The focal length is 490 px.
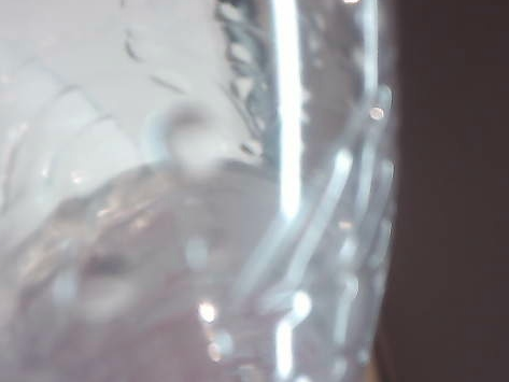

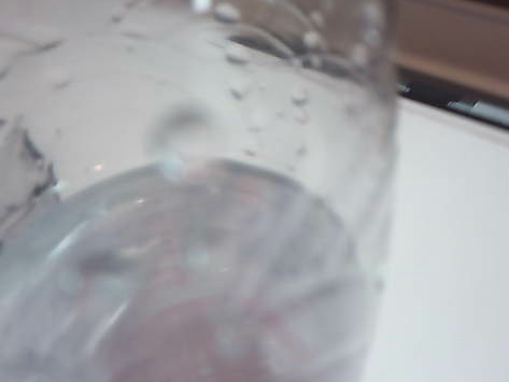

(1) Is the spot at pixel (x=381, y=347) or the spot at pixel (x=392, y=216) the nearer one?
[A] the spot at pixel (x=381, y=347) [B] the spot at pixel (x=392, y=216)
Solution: [A]
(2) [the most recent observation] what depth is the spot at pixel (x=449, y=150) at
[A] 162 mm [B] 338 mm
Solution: [B]
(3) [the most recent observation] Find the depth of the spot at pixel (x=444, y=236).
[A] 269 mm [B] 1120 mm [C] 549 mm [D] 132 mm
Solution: [A]
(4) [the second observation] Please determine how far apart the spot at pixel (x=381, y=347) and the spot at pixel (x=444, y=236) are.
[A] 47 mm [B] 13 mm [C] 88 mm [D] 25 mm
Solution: [C]
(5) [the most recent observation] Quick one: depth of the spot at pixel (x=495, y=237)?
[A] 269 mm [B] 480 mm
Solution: [A]
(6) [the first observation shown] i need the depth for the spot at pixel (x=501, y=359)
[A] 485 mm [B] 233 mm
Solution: [A]
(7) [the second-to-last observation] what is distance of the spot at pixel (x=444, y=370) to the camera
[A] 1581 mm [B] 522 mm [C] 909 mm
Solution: [B]
